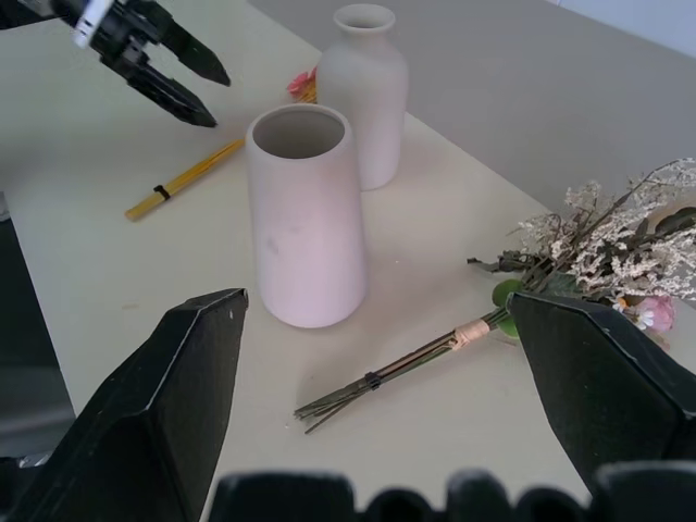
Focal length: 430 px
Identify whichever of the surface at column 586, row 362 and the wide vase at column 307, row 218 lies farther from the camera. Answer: wide vase at column 307, row 218
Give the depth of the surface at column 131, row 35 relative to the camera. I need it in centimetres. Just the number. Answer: 33
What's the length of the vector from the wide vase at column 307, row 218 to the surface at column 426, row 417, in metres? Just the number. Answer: 0.15
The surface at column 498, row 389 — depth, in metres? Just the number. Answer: 0.28
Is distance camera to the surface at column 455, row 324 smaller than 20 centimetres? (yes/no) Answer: no
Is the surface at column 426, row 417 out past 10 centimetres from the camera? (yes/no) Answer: yes
